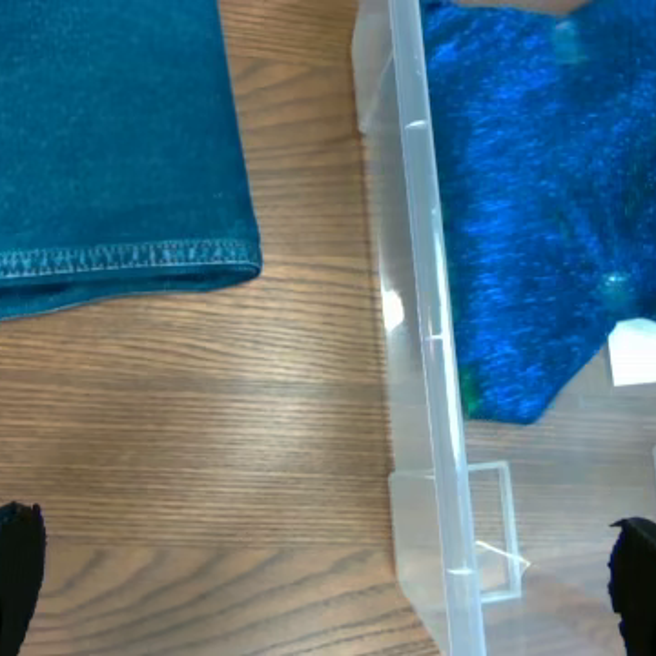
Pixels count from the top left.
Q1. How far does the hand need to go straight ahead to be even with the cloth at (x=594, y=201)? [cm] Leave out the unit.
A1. 26.6

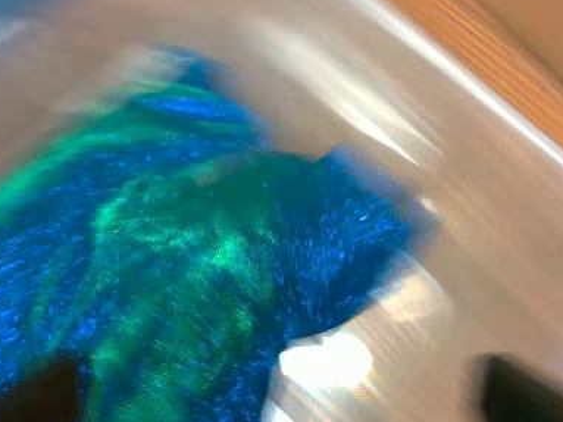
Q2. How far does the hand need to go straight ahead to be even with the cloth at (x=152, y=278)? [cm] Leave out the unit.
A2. 11.7

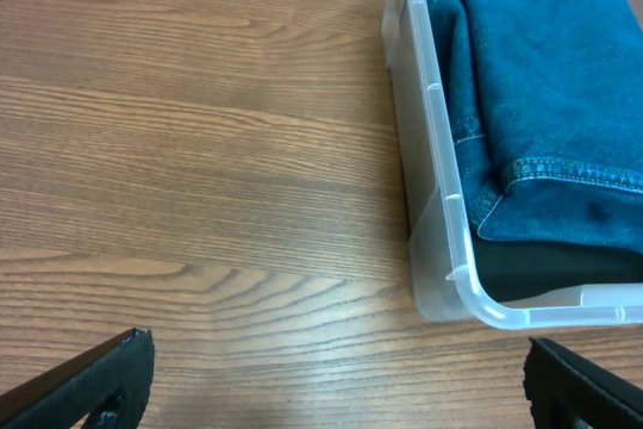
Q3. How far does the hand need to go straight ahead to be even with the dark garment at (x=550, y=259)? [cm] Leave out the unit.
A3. 15.8

